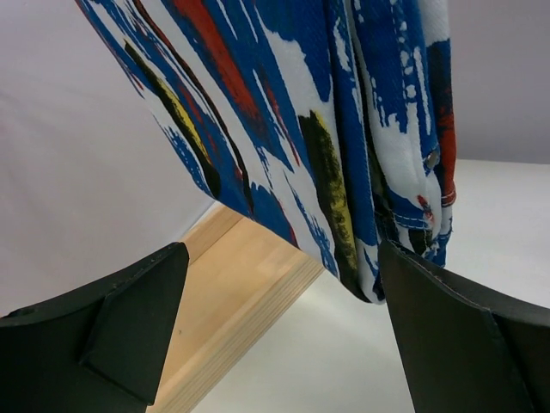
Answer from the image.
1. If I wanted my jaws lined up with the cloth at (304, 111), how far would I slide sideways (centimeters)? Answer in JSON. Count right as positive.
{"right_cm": 0.8}
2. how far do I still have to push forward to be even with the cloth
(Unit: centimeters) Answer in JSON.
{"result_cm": 1.8}
